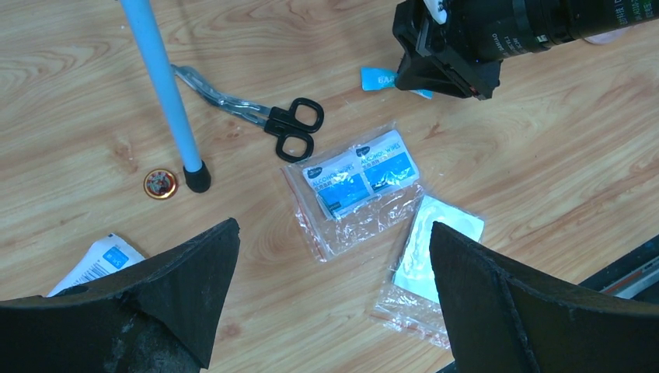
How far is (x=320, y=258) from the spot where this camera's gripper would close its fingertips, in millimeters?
152

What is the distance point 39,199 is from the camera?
26.3 centimetres

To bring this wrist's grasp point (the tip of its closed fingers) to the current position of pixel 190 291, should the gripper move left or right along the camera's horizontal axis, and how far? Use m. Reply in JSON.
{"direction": "left", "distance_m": 0.042}

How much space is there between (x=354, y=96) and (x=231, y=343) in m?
0.246

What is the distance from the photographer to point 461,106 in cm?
34.7

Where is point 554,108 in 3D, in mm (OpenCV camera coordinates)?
(242, -90, 368)

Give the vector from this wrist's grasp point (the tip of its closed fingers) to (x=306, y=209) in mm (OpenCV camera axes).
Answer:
(-25, 0, 151)

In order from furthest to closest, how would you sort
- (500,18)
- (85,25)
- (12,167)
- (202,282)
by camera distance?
(85,25)
(12,167)
(500,18)
(202,282)

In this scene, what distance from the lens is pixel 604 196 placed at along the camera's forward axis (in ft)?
1.192

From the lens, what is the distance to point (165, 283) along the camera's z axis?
0.085 m

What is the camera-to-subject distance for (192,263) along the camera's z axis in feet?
0.330

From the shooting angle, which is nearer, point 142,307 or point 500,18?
point 142,307

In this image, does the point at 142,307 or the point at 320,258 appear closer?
the point at 142,307

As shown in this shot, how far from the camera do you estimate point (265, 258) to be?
0.948 feet

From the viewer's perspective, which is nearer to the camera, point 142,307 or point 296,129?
point 142,307

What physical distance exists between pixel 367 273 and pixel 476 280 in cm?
20.9

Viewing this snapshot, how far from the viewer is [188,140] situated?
239mm

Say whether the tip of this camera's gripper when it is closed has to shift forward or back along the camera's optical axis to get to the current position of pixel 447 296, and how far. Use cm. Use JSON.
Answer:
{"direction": "back", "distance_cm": 2.4}

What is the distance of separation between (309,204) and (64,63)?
0.240 m

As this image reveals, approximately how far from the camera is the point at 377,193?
0.308 m

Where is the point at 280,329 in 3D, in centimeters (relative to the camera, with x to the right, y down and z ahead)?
(-4.7, 11.8, 28.3)

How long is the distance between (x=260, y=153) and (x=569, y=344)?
271 millimetres

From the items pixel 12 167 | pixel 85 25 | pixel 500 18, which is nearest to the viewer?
pixel 500 18

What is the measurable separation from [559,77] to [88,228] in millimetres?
490

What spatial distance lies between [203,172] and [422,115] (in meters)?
0.213

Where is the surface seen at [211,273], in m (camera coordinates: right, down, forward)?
(-0.043, 0.029, 0.117)

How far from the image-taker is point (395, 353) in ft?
0.976
